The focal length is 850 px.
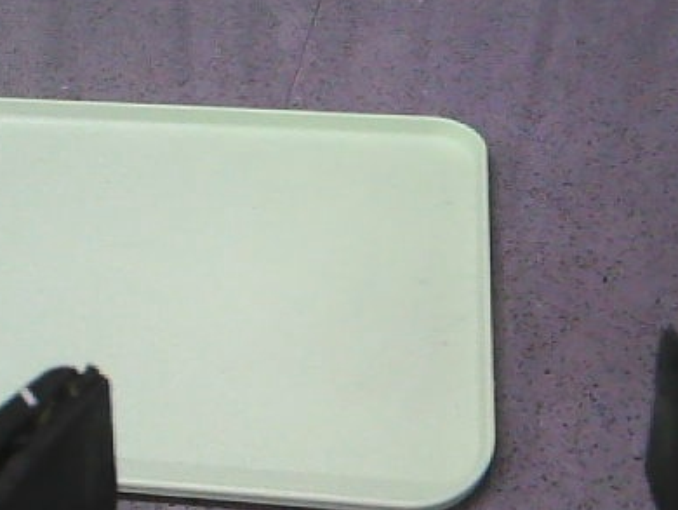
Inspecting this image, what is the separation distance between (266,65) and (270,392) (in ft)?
0.945

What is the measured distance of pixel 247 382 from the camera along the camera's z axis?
37.7 cm

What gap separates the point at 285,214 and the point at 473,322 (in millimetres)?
119

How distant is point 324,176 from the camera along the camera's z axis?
0.481 m

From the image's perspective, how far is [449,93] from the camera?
555mm

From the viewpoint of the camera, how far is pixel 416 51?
0.600 m

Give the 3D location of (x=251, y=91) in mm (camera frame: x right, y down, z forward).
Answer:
(-58, -108, 560)

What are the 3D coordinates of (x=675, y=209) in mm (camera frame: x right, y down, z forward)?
(182, -24, 460)

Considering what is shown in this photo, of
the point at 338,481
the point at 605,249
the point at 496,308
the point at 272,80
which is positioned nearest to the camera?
the point at 338,481

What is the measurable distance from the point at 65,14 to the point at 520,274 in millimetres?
424

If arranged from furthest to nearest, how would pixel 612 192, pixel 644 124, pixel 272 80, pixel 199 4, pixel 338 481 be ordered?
pixel 199 4 > pixel 272 80 > pixel 644 124 > pixel 612 192 > pixel 338 481

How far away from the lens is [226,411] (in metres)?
0.365

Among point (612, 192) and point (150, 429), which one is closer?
point (150, 429)

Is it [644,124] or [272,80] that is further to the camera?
[272,80]

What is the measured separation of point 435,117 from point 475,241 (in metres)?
0.123

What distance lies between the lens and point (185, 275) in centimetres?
42.3

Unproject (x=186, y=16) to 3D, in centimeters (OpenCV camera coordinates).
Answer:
(-11.7, -18.2, 64.7)

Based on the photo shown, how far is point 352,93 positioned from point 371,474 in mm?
287

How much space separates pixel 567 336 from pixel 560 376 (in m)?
0.024

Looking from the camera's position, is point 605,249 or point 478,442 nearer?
point 478,442

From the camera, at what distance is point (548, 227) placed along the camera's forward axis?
0.451 metres

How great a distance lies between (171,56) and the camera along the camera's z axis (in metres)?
0.599

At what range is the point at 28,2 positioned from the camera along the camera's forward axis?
67.1 cm
